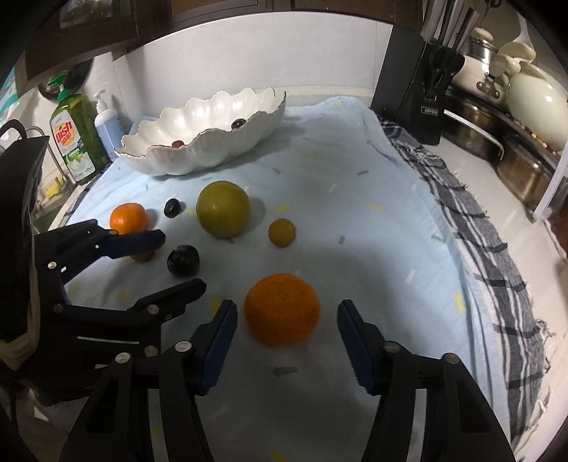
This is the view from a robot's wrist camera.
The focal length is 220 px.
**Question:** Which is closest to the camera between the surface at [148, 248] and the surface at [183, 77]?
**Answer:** The surface at [148, 248].

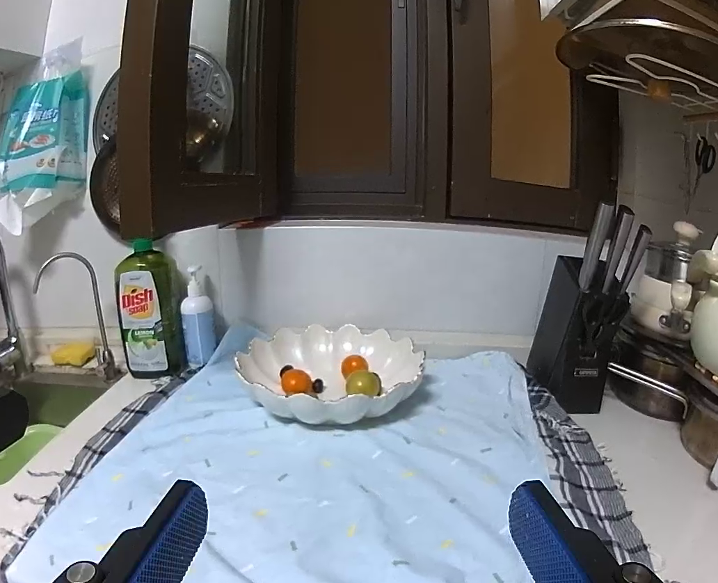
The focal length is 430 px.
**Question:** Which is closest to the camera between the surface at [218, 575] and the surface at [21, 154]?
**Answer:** The surface at [218, 575].

